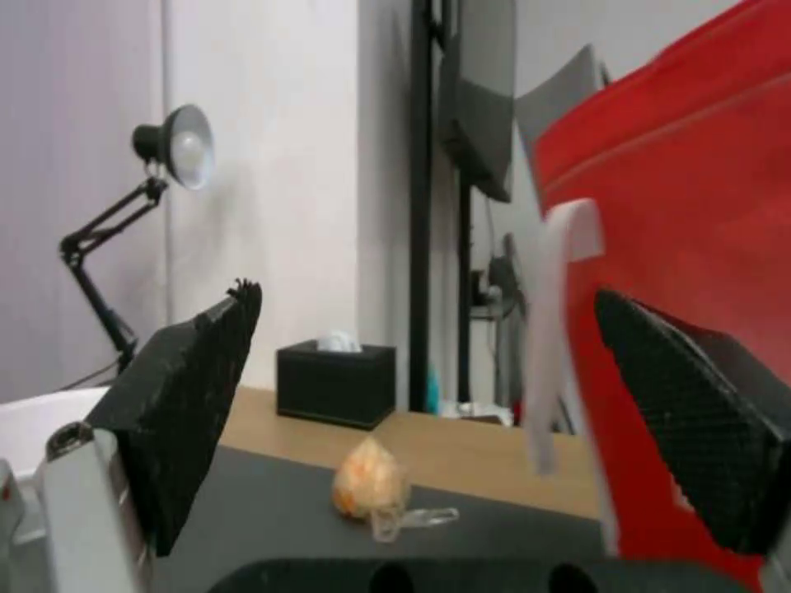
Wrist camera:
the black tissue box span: 221 millimeters
